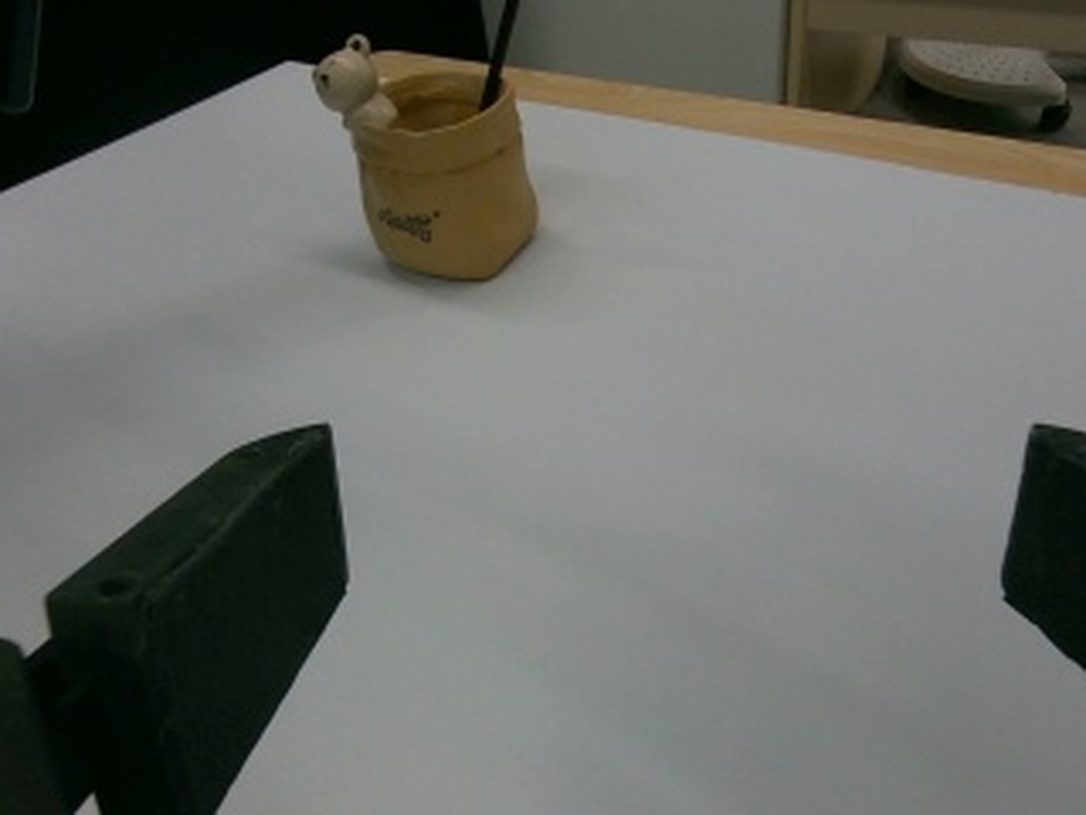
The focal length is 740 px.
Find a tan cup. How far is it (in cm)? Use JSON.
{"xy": [449, 202], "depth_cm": 32.9}
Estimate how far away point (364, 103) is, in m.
0.318
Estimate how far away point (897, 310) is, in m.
0.309
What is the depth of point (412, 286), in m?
0.363
